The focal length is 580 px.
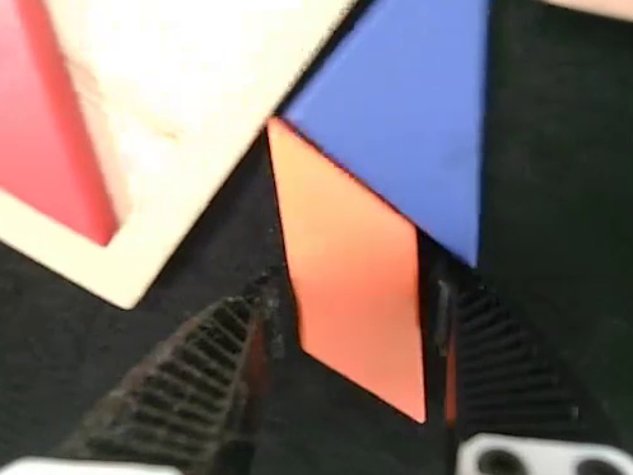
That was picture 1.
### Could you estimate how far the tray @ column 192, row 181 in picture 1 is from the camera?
about 10.9 cm

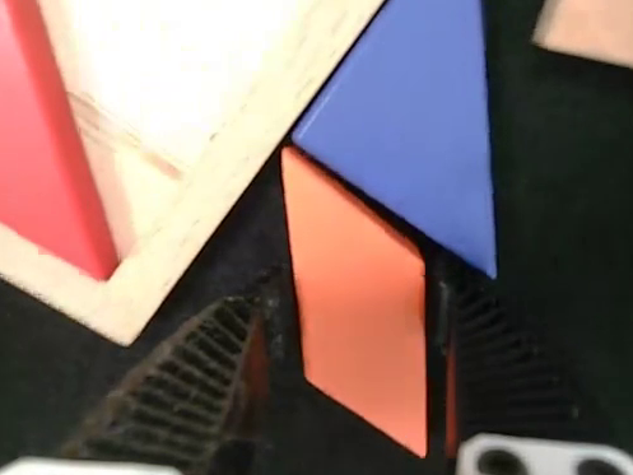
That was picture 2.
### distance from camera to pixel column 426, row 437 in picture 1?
about 14.2 cm

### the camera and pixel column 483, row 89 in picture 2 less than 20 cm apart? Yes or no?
yes

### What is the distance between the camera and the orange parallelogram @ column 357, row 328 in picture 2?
about 12.1 cm

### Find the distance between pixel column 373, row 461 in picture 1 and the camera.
about 14.6 cm

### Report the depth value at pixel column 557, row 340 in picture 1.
about 13.0 cm

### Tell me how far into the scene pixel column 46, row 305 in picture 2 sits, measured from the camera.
about 12.5 cm

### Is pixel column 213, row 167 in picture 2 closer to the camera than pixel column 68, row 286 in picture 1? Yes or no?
yes

